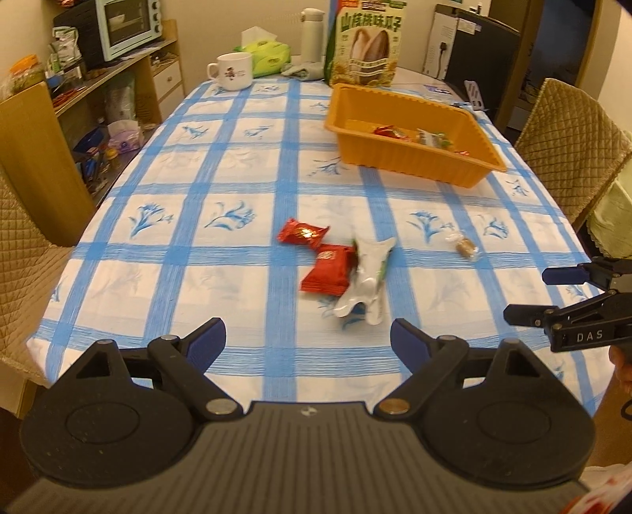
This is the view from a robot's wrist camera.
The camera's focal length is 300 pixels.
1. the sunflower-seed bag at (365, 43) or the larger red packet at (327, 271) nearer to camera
The larger red packet
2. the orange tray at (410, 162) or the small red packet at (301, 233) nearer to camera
The small red packet
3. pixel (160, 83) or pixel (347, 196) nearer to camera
Pixel (347, 196)
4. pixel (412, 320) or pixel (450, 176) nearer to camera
Pixel (412, 320)
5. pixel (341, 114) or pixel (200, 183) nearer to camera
Pixel (200, 183)
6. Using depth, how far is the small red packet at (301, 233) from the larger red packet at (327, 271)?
2.2 inches
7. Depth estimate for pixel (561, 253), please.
13.3 inches
